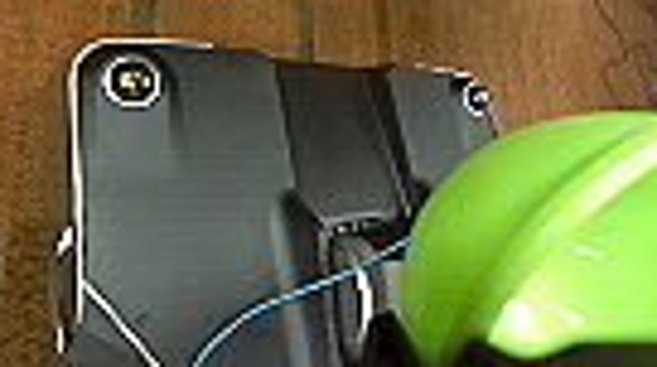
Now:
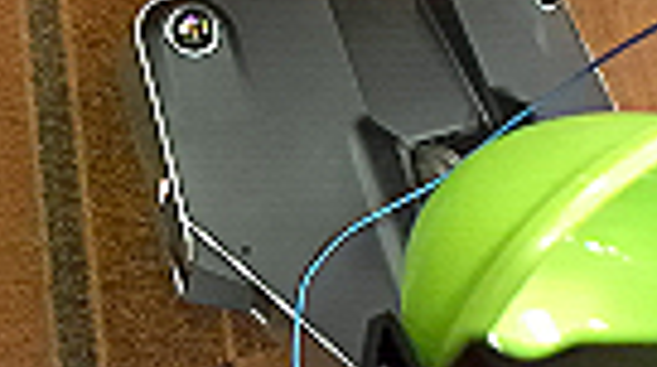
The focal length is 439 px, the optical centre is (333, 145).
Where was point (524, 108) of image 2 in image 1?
hidden
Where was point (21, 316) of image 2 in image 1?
out of view
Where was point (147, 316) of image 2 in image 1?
out of view
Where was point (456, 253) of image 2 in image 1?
moved
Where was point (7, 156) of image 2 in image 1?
out of view
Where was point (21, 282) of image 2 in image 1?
out of view
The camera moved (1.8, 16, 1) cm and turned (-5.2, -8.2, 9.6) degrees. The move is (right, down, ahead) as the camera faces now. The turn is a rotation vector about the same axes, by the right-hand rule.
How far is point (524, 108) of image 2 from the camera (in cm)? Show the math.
Same point in image 1: hidden, so can't triangulate
Estimated depth ~ 60.2 cm
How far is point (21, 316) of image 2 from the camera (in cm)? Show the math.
Same point in image 1: out of view, so can't triangulate
Estimated depth ~ 61.5 cm
